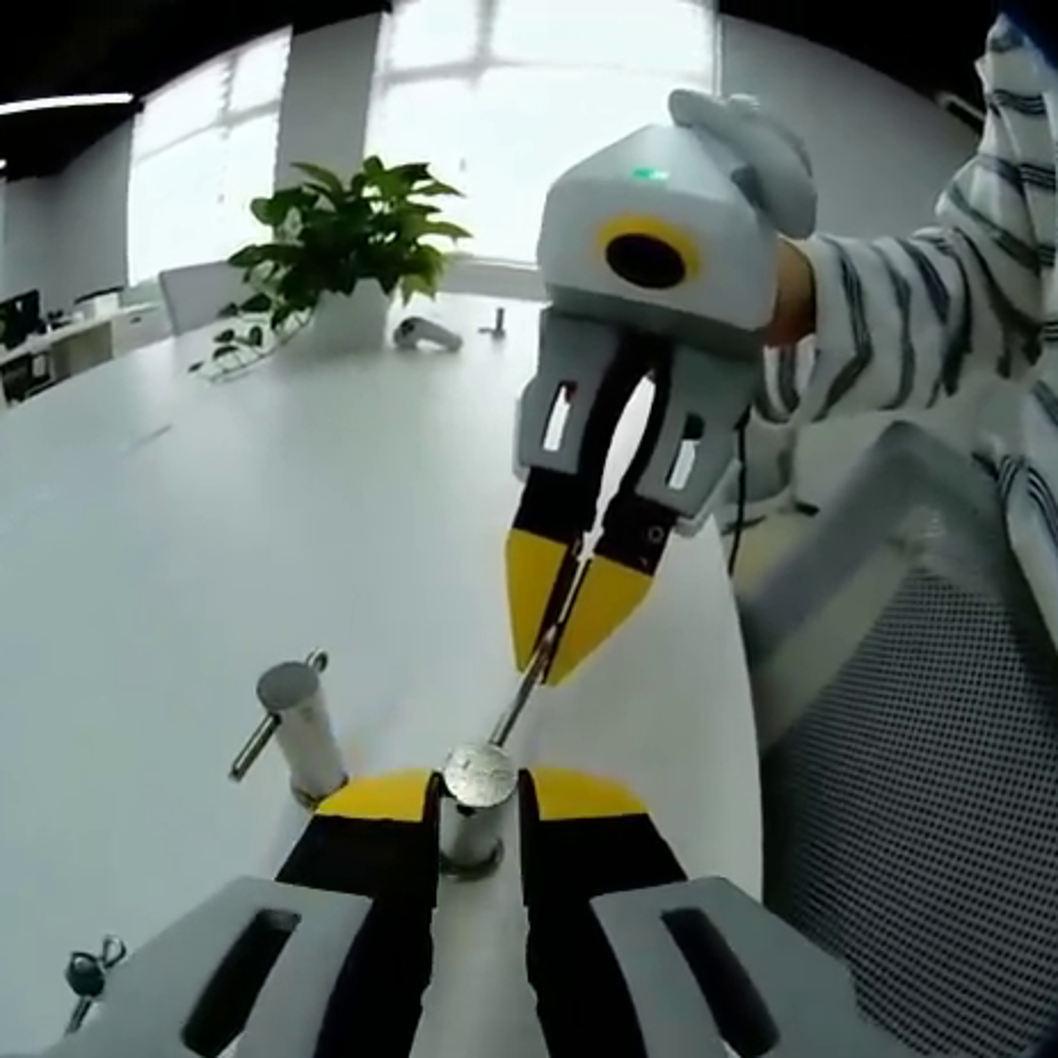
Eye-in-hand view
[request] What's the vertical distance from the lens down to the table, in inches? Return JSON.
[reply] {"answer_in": 7}
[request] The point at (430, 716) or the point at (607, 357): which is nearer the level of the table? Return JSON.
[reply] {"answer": "point at (430, 716)"}
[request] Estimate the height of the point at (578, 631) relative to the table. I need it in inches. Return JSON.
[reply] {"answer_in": 3}
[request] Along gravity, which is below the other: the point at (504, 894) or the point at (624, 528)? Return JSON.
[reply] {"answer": "point at (504, 894)"}
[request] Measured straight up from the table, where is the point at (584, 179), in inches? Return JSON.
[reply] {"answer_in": 8}
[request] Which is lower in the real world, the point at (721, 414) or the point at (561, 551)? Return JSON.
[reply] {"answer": "point at (561, 551)"}
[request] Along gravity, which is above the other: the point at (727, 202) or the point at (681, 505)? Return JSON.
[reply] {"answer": "point at (727, 202)"}
